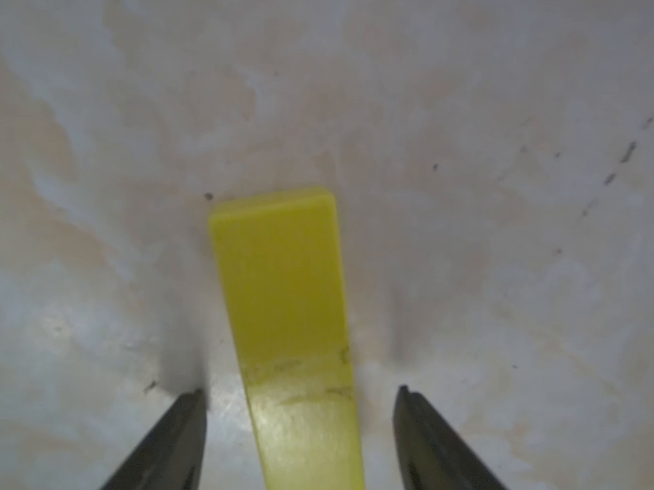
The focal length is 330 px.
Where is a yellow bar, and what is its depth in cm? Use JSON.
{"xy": [281, 287], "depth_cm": 7.6}
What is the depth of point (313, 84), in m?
0.078
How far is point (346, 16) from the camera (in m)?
0.075
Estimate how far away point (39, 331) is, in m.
0.085
